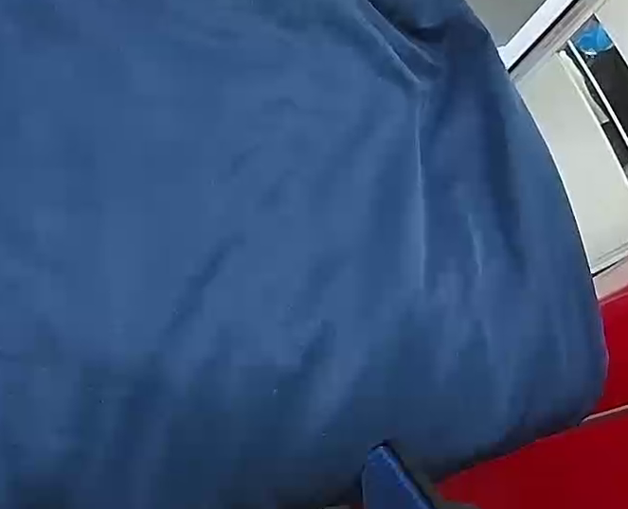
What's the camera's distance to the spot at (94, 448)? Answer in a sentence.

In this image, the depth of the spot at (94, 448) is roughly 15.4 cm.

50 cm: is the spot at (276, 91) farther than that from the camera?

no

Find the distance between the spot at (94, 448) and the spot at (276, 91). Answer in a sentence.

Going straight from the spot at (94, 448) to the spot at (276, 91) covers 14.4 cm.

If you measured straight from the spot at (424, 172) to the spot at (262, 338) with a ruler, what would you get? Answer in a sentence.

A straight line from the spot at (424, 172) to the spot at (262, 338) would be 10.9 cm long.

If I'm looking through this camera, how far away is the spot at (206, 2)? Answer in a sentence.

The estimated depth of the spot at (206, 2) from the camera is 21.8 cm.

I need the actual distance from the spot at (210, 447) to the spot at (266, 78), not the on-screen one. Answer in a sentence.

The vector from the spot at (210, 447) to the spot at (266, 78) has a length of 13.6 cm.

